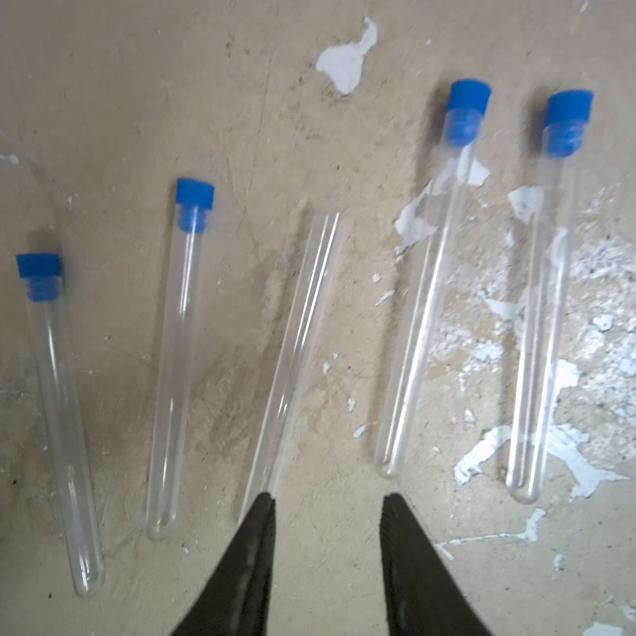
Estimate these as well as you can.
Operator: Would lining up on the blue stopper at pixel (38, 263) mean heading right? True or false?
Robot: false
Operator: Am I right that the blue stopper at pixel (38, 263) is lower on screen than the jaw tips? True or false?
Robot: false
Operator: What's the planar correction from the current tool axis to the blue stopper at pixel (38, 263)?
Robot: left 133 mm / up 33 mm
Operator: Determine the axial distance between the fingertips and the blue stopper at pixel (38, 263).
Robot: ~93 mm
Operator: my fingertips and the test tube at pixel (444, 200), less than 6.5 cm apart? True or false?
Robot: false
